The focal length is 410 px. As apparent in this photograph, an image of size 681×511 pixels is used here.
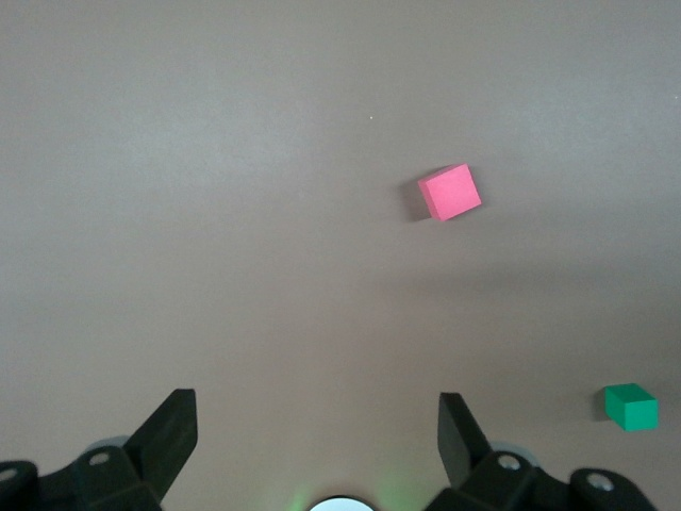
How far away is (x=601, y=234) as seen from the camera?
623 millimetres

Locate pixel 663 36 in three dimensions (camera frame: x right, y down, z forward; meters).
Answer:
(0.441, -0.308, 0.566)

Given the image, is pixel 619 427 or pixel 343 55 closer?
pixel 343 55

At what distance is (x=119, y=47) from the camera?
0.575 metres

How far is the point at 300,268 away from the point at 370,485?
40.5 cm

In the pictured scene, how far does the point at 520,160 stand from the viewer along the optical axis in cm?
60.1

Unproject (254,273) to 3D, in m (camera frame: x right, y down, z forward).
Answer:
(-0.138, 0.020, 0.640)

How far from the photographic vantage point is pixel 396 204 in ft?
2.022

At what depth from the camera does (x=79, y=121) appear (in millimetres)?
596

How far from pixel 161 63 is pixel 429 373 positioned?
0.617 meters

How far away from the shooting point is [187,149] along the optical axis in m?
0.603

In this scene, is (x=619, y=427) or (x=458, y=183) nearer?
(x=458, y=183)

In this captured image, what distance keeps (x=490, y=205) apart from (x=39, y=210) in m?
0.682

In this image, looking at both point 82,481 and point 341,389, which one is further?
point 341,389

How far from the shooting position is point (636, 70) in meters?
0.575

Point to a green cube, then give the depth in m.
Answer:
(630, 407), 0.624 m

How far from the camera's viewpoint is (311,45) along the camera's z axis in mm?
572

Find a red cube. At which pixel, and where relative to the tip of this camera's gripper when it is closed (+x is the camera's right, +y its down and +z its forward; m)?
(449,192), offset (0.152, -0.154, 0.390)

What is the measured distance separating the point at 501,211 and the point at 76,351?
28.08 inches
